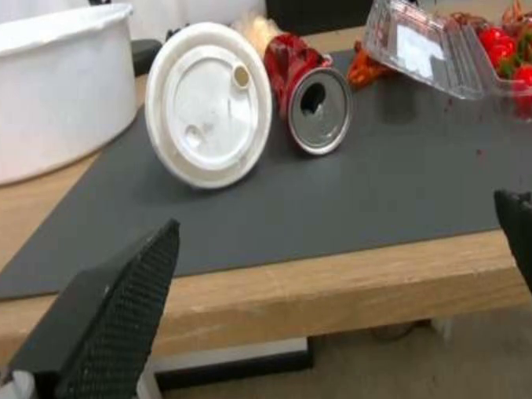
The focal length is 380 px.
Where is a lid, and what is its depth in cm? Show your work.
Location: (207, 89)
Opposite edges: (146, 99), (271, 111)
Span in pixels = √((271 − 146)² + (111 − 99)²) = 126 px
Actual span ≈ 8.6 cm
Distance = focal length × actual span ÷ span in pixels = 380 × 8.6 ÷ 126 = 25.9 cm
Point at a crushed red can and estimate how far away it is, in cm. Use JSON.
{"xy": [311, 91], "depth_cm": 29.9}
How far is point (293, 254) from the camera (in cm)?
21.7
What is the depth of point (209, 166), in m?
0.268
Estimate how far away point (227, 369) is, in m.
1.147
